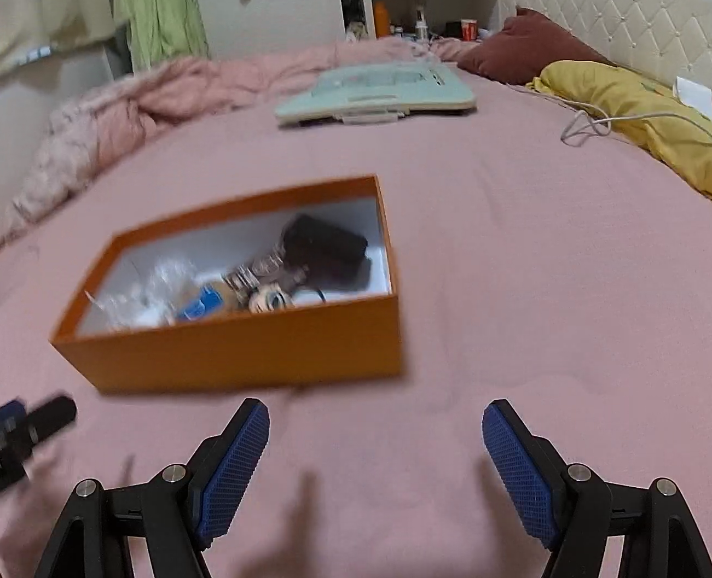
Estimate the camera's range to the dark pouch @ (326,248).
23.1 centimetres
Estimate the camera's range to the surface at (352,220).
26.1 centimetres
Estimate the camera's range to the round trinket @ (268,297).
20.8 centimetres
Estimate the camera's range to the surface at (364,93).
60.4 centimetres
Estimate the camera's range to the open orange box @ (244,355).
17.5 centimetres
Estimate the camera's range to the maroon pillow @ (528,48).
66.5 centimetres
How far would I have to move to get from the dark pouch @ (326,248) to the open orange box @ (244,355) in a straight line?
9.4 centimetres
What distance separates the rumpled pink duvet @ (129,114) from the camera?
78.6 centimetres
